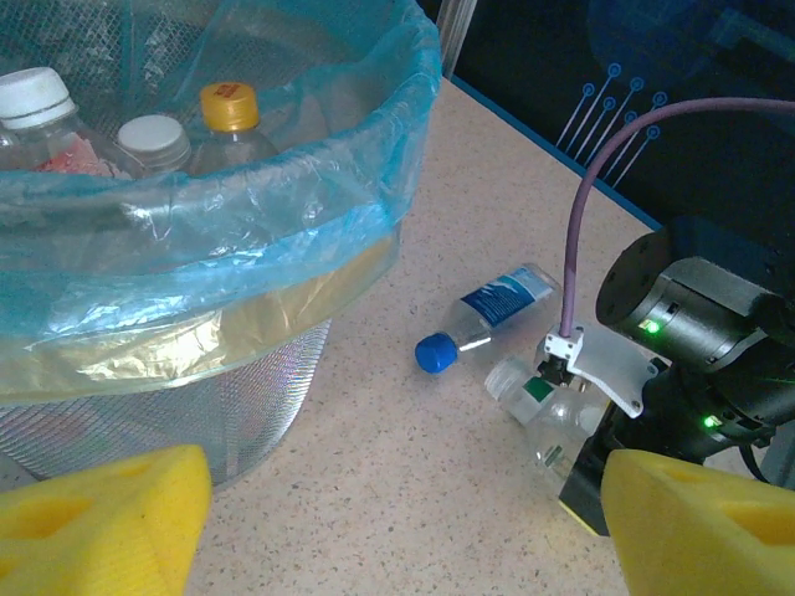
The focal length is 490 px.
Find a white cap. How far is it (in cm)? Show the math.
Location: (34, 96)
Endpoints: (29, 70), (40, 125)
Apparent size = √((40 − 29)² + (125 − 70)²) = 56 px
True size ≈ 2.6 cm
Distance from the camera = focal length × true size / apparent size = 490 × 2.6 / 56 = 22.8 cm
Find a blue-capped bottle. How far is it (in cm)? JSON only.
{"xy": [501, 319], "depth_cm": 41.5}
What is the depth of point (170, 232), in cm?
11.7
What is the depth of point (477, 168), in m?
0.655
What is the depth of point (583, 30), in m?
0.657
